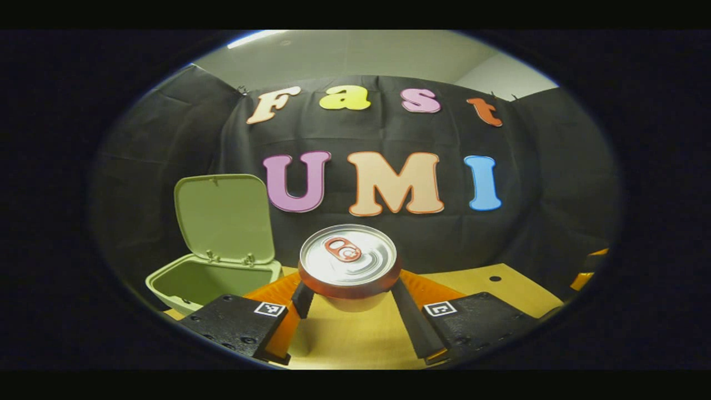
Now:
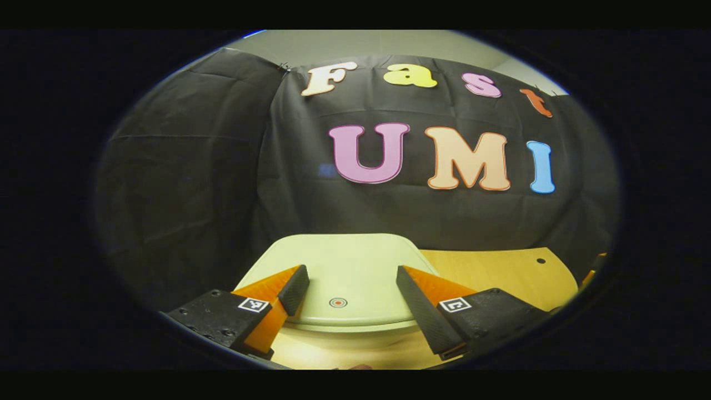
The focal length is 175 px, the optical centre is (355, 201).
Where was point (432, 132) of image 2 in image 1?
[354, 158]
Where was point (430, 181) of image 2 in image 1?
[351, 209]
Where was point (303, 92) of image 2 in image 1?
[248, 120]
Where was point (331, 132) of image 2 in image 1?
[265, 162]
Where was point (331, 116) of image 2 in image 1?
[266, 146]
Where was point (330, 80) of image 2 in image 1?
[272, 107]
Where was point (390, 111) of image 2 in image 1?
[317, 139]
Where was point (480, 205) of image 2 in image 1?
[411, 228]
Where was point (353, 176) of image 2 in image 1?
[282, 205]
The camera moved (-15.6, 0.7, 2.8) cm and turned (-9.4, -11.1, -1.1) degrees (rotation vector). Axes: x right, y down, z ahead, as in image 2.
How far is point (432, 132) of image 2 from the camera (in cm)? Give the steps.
Match in image 1: (354, 158)
Lens distortion: too large to triangulate
Depth by eye ≈ 55.0 cm
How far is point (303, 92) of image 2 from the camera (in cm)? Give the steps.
Match in image 1: (248, 120)
Lens distortion: too large to triangulate
Depth by eye ≈ 68.4 cm
